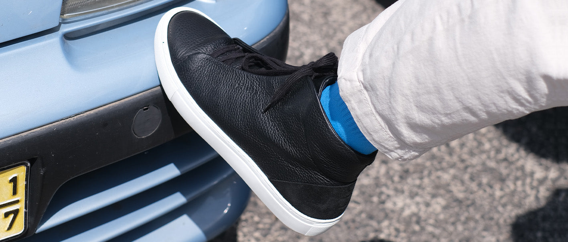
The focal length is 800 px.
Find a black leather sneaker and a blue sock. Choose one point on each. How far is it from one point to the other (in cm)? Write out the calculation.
Black leather sneaker: at (260, 118), depth ≈ 86.5 cm
Blue sock: at (343, 120), depth ≈ 83.3 cm
Difference across the image ≈ 8.8 cm
Depth difference = 86.5 - 83.3 = 3.2 cm
Total distance = √(difference across the image² + depth difference²) = √(8.8² + 3.2²) = 9.4 cm
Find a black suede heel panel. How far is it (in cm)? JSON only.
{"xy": [316, 198], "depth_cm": 88.0}
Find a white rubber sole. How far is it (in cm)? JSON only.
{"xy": [225, 141], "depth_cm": 89.7}
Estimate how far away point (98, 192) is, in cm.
86.6
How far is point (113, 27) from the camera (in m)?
0.852
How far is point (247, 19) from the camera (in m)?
0.920
